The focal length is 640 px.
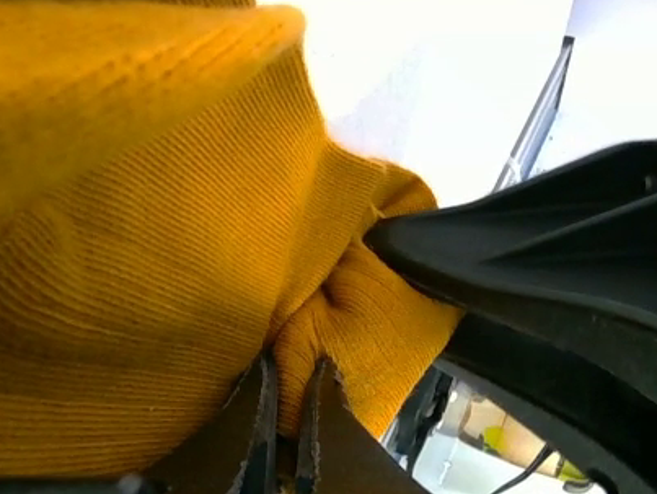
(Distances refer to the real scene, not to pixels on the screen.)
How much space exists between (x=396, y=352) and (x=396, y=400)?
0.01 meters

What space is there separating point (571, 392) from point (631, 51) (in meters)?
0.49

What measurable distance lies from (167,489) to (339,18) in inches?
4.02

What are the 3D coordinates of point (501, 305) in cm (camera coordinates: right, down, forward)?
(3.8, 1.3, 14.0)

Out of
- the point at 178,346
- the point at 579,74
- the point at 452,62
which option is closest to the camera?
the point at 178,346

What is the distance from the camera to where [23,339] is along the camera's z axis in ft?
0.26

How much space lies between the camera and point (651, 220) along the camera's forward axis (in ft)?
0.47

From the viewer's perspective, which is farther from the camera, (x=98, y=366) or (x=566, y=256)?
(x=566, y=256)

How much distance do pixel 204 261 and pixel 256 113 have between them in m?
0.03

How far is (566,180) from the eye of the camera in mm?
162

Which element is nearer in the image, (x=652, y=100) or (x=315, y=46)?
(x=315, y=46)

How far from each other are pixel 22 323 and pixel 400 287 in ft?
0.31

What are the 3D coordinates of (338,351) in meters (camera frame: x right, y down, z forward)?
(0.002, 0.024, 0.145)

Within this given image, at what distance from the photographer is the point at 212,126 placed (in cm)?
10.2

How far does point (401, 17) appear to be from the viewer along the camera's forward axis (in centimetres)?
17.1

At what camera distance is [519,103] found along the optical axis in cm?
40.9

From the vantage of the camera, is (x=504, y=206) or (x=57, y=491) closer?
(x=57, y=491)

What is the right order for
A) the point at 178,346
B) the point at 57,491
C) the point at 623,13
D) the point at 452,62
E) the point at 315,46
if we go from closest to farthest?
the point at 57,491
the point at 178,346
the point at 315,46
the point at 452,62
the point at 623,13

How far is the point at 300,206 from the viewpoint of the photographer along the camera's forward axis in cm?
13.7

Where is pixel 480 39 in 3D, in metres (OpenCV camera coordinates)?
(0.061, -0.082, 0.261)

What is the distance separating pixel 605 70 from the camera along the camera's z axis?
1.866 feet

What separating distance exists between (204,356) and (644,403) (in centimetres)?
9.5

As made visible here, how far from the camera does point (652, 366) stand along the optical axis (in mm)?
116
